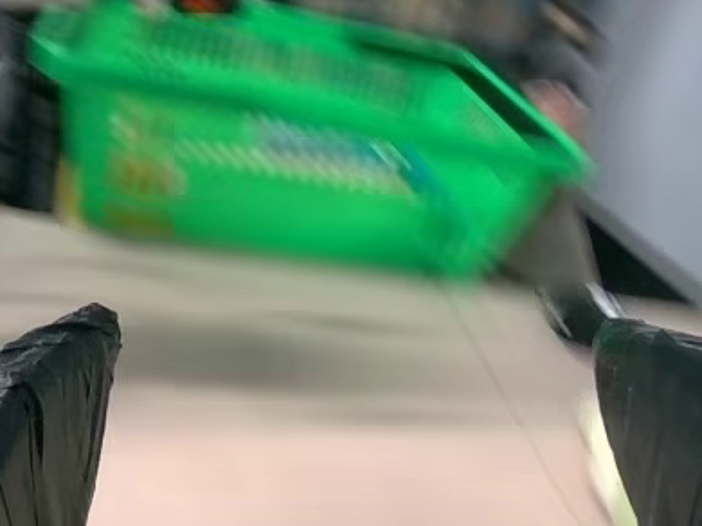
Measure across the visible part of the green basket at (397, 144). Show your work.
Actual size ≈ 38.0 cm
Opposite edges: (64, 100), (583, 170)
Apparent size = sqrt((583 - 64)^2 + (170 - 100)^2) = 524 px
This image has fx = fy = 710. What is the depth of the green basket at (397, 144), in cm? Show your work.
Depth = focal length * actual size / apparent size = 710 * 38.0 / 524 = 51.5 cm
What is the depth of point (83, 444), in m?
0.089
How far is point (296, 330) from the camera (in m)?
0.461
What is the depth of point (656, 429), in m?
0.086
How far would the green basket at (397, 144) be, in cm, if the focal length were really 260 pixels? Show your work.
Depth = focal length * actual size / apparent size = 260 * 38.0 / 524 = 18.9 cm
